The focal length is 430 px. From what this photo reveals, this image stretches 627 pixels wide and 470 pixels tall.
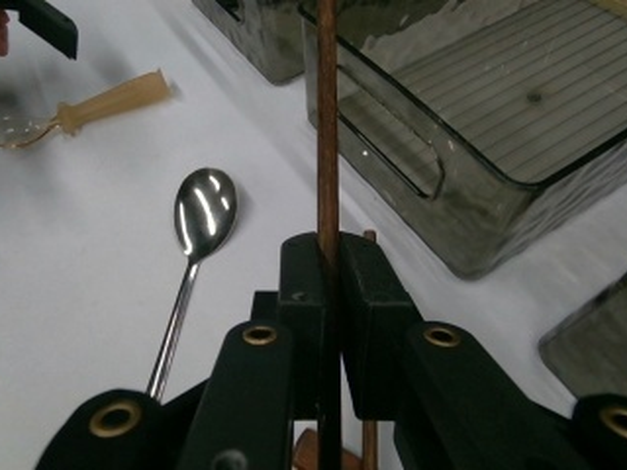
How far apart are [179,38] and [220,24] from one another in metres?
0.038

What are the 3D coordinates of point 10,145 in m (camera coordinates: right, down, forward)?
(-0.212, -0.063, 0.282)

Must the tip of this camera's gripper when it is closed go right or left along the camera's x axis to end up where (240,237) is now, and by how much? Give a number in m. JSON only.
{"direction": "left", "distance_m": 0.042}

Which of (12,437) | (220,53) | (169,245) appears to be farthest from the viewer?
(220,53)

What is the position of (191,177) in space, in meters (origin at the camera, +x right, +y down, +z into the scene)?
(-0.069, -0.032, 0.234)

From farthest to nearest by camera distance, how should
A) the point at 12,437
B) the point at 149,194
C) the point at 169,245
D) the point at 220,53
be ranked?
the point at 220,53 → the point at 149,194 → the point at 169,245 → the point at 12,437

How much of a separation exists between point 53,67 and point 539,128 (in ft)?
1.186

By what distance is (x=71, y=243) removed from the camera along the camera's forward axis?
238mm

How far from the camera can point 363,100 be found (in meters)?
0.239

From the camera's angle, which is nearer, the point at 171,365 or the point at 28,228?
the point at 171,365

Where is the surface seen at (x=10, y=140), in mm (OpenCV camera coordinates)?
(-215, -68, 286)

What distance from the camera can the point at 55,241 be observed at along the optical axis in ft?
0.786

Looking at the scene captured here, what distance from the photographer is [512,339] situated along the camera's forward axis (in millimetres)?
200

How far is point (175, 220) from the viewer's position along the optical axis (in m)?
0.232

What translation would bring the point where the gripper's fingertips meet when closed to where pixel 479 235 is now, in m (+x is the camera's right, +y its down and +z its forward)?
(0.069, -0.006, 0.074)

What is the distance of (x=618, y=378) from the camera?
160mm

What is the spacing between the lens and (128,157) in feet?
0.894

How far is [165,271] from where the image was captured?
0.226 m

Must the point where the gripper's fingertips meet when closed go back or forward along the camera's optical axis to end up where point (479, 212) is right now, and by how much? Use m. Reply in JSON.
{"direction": "forward", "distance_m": 0.065}

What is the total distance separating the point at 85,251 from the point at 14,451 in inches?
4.06

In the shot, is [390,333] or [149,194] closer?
[390,333]

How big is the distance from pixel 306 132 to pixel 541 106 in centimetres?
14.9

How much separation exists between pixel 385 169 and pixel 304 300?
0.529 ft

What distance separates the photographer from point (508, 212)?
165 millimetres

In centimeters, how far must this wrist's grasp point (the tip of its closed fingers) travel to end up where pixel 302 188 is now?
14.3

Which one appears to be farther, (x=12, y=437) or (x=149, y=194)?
(x=149, y=194)

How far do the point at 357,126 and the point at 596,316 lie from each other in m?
0.148
